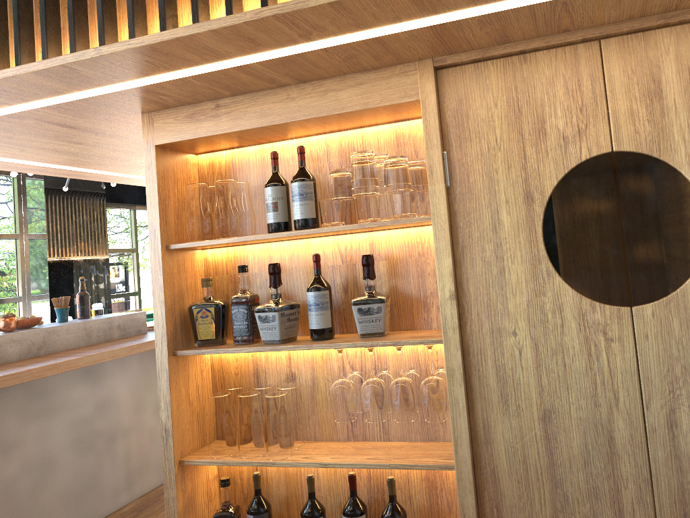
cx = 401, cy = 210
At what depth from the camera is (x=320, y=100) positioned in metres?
1.98

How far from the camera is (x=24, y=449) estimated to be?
10.5ft

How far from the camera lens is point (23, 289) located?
7.76 m

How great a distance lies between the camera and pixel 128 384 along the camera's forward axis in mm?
3943

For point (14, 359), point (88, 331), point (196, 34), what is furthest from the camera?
point (88, 331)

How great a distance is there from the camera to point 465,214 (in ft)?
6.03

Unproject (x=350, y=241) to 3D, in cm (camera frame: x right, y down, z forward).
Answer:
(-19, 11, 218)

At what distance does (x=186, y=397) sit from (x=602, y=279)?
4.98ft

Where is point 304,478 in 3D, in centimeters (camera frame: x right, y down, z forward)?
(-36, 98, 220)

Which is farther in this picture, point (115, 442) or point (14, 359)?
point (115, 442)

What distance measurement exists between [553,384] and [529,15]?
3.40 feet

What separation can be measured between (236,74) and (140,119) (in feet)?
2.11

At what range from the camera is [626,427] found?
1.67m

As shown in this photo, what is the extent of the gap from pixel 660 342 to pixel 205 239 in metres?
1.52

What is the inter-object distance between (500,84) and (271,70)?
0.70m

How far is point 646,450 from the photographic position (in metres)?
1.66

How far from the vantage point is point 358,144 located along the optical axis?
2.19 meters

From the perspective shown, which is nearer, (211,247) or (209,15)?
(209,15)

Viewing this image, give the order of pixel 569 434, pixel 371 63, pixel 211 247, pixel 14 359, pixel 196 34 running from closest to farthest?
1. pixel 196 34
2. pixel 569 434
3. pixel 371 63
4. pixel 211 247
5. pixel 14 359

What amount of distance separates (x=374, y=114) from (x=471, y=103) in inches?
13.7

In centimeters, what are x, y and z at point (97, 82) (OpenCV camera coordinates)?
(-92, -39, 180)

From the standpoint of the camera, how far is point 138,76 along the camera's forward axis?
1.78 meters

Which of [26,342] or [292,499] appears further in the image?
[26,342]
